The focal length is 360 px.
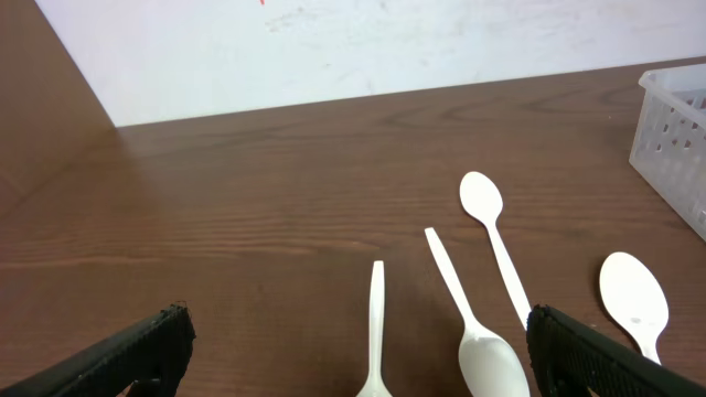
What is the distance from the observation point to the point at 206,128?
1.955 ft

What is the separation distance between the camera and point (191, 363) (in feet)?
0.871

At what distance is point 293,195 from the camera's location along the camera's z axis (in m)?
0.410

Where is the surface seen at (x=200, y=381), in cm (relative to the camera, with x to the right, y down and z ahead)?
(-11.1, 13.0, 25.3)

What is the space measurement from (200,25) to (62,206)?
31.7cm

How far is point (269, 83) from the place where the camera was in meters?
0.578

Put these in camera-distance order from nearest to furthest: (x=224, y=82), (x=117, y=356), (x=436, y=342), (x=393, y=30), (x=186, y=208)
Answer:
(x=117, y=356), (x=436, y=342), (x=186, y=208), (x=393, y=30), (x=224, y=82)

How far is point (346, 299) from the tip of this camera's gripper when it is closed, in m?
0.199

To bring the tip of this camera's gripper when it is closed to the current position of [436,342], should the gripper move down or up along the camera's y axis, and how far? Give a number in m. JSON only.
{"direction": "down", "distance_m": 0.066}

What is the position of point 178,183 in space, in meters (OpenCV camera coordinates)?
(-0.235, -0.021, 0.473)

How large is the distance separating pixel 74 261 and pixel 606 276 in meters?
0.500

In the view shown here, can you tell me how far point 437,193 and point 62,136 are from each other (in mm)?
578

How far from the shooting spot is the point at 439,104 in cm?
53.3

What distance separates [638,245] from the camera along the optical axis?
0.286 metres

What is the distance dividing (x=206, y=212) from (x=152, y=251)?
69 millimetres

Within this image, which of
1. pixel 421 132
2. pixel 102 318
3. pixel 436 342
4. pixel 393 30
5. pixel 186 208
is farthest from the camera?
pixel 393 30

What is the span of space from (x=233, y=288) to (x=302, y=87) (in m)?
0.369

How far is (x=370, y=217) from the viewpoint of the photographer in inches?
14.22

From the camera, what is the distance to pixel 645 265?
0.270m

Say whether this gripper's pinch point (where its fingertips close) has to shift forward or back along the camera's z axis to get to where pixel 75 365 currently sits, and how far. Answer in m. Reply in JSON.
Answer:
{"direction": "back", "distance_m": 0.033}

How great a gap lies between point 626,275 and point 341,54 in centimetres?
45.1

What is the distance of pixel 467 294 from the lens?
0.901 ft

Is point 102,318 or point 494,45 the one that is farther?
point 494,45

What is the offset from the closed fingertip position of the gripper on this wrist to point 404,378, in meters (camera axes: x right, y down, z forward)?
(0.033, 0.084, 0.138)

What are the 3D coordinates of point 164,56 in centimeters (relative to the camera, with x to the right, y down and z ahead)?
(-30.1, -22.4, 55.9)

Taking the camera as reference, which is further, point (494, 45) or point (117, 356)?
point (494, 45)

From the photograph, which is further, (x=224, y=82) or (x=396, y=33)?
(x=224, y=82)
